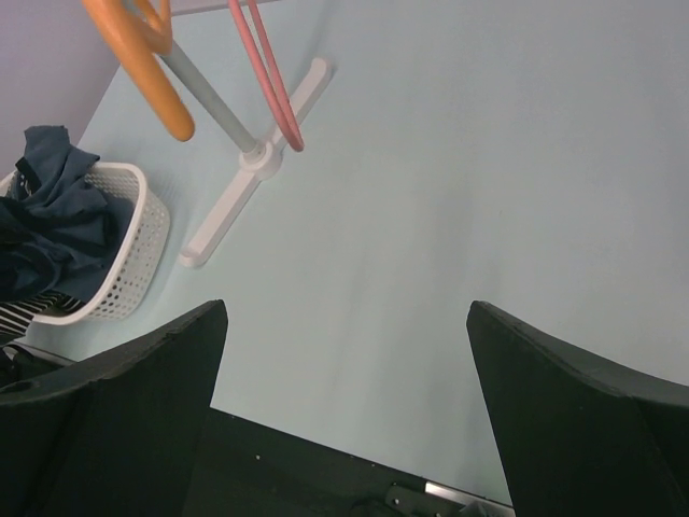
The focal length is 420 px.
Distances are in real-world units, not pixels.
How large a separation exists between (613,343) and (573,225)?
0.128 meters

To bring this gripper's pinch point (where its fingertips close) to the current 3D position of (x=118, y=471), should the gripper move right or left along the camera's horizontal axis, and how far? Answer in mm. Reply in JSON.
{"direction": "left", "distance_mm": 44}

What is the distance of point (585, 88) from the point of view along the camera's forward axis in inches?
19.80

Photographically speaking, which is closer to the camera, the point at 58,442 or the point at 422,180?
the point at 58,442

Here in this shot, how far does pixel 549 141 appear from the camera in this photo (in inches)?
19.38

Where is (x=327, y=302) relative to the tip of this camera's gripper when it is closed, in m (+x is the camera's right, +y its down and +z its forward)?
(-0.025, 0.032, 0.360)

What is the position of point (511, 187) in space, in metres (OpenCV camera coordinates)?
(0.189, -0.085, 0.487)

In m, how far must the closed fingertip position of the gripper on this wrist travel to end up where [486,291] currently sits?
0.338

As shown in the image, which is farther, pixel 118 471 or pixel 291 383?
pixel 291 383

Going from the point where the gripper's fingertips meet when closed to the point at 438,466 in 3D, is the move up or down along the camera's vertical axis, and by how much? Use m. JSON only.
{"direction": "down", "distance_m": 0.182}

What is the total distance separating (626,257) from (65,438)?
1.574 feet

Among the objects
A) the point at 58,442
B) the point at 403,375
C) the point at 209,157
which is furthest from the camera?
the point at 209,157

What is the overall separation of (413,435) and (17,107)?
89.9cm

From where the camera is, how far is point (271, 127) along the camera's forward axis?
24.78 inches

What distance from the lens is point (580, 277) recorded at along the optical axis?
1.399 ft

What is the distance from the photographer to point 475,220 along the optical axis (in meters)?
0.486

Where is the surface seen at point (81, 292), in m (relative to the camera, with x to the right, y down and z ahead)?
(-0.373, 0.043, 0.580)

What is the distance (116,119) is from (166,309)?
1.471ft

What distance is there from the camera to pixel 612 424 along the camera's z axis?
6.8cm

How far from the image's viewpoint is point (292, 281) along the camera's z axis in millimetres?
538

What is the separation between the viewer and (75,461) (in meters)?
0.069

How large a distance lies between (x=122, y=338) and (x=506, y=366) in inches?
24.09

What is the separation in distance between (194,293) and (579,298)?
0.475m

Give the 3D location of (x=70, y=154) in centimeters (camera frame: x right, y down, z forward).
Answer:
(-41.3, -15.8, 61.6)

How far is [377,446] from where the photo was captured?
430 millimetres

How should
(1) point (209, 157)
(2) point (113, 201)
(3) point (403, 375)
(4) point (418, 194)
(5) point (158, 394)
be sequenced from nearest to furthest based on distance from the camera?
(5) point (158, 394), (3) point (403, 375), (4) point (418, 194), (2) point (113, 201), (1) point (209, 157)

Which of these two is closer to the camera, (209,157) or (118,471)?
(118,471)
